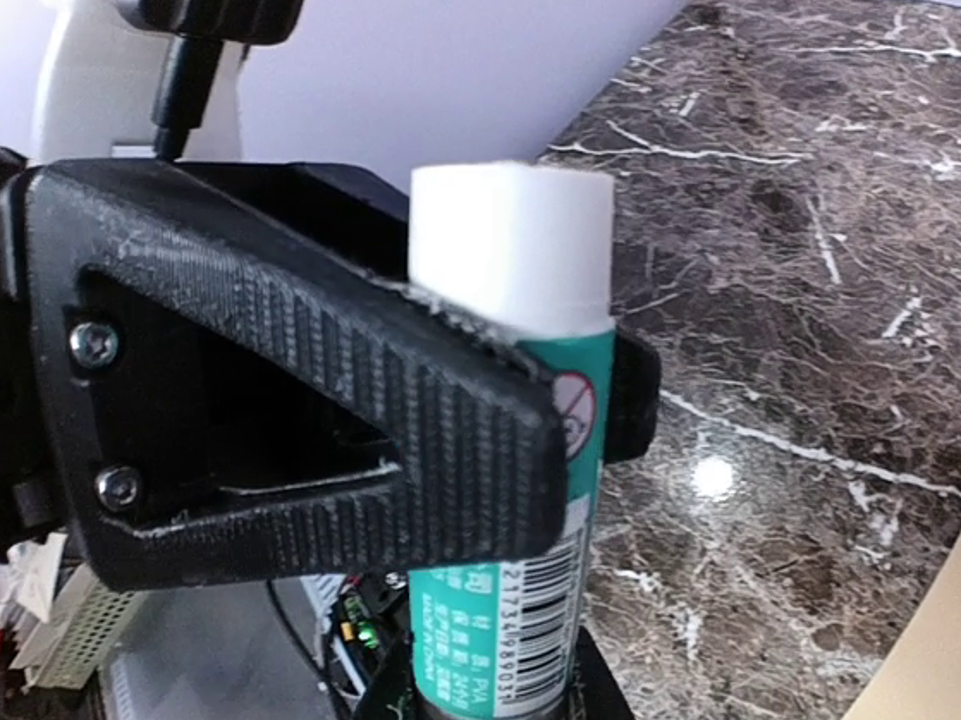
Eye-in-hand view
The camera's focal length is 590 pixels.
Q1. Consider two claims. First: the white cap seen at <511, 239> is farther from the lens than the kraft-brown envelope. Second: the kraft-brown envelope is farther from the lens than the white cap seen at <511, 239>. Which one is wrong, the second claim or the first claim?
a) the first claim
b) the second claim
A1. a

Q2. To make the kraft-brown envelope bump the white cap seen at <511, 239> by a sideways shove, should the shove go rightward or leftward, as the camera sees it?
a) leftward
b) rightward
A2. a

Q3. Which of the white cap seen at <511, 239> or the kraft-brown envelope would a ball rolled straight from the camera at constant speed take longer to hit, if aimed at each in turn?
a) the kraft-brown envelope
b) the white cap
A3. a

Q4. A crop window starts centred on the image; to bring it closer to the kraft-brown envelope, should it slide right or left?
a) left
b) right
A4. b

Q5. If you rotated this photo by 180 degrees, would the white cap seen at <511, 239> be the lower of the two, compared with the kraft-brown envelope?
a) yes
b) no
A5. a

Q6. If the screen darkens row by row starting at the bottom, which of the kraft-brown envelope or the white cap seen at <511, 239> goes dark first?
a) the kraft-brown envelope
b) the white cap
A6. a

